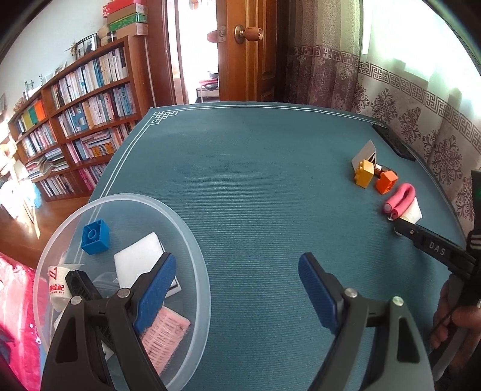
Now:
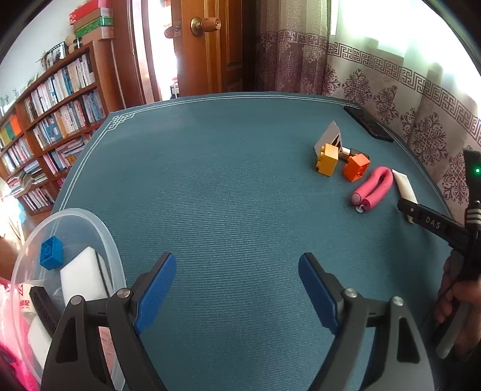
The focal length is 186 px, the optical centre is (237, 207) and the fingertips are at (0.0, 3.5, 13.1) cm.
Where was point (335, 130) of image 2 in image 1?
[371, 149]
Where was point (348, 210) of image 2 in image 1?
[380, 218]
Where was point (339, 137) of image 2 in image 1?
[374, 155]
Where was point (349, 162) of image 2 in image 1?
[381, 177]
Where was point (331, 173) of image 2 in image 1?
[366, 185]
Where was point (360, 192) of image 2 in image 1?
[390, 203]
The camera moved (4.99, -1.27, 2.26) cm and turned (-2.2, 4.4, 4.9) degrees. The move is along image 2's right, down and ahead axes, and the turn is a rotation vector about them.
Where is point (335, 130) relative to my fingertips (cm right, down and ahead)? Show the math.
In image 1: (371, 149)
Lens distortion: too large to triangulate
Depth ≈ 21.6 cm
Right of the camera ≈ 13.6 cm
Down from the camera ≈ -10.7 cm
From the fingertips = (right, down, depth) - fingertips = (13.6, -10.7, 21.6) - (0.0, 3.5, 13.1) = (13.6, -14.2, 8.5) cm
Between the fingers? no
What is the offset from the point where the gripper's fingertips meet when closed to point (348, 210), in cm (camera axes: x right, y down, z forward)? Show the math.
In image 1: (380, 218)
Lens distortion: too large to triangulate
Depth ≈ 19.4 cm
Right of the camera ≈ 13.4 cm
Down from the camera ≈ 0.4 cm
From the fingertips = (right, down, depth) - fingertips = (13.4, 0.4, 19.4) - (0.0, 3.5, 13.1) = (13.4, -3.1, 6.3) cm
Between the fingers? no
